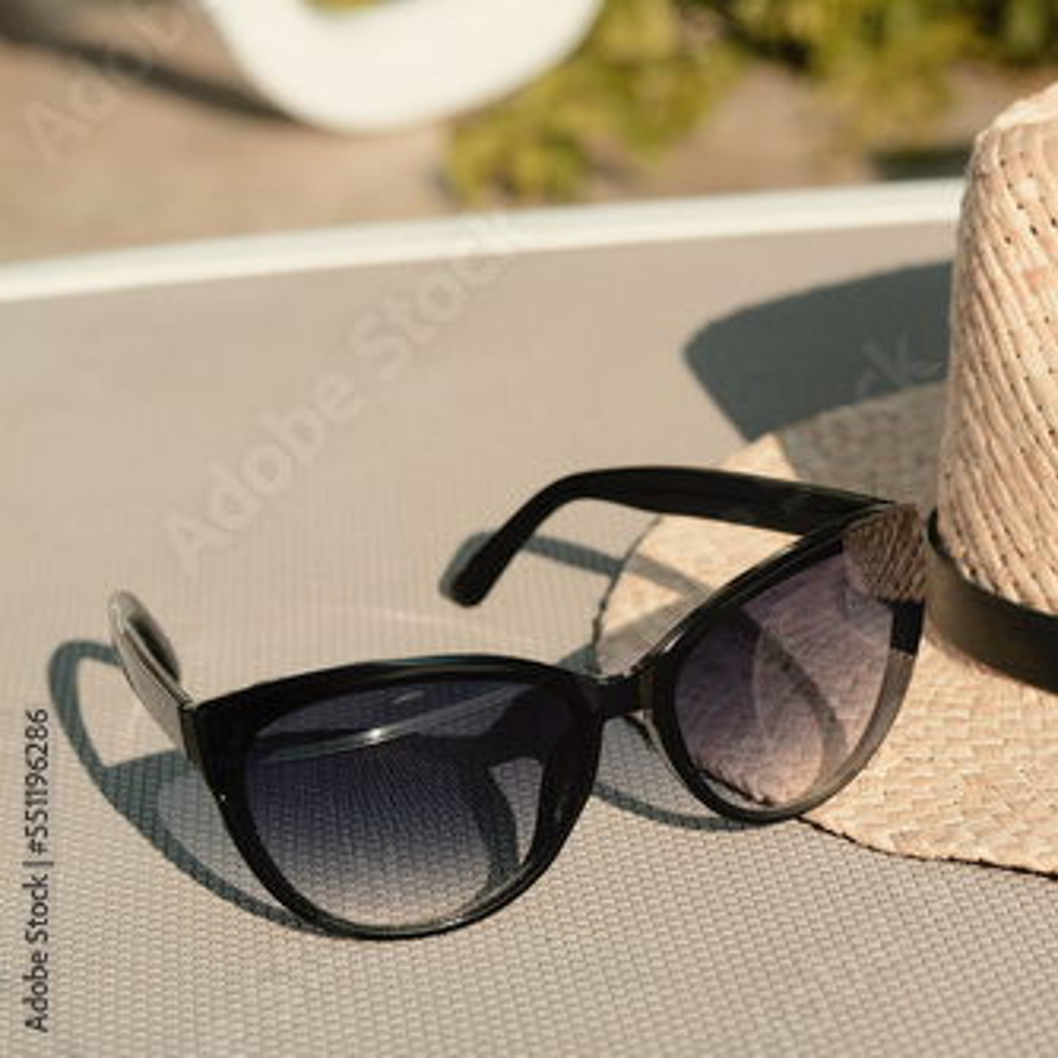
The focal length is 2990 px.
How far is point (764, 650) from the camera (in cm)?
54.0
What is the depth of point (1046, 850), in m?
0.515
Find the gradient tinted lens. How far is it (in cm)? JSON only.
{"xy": [413, 796], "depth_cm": 51.4}
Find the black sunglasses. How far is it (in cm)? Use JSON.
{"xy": [530, 733], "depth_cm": 51.9}
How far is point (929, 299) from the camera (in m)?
0.761
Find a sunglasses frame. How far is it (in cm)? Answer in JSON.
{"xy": [574, 688], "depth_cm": 52.1}
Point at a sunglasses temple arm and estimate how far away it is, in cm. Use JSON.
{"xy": [660, 498], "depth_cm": 62.3}
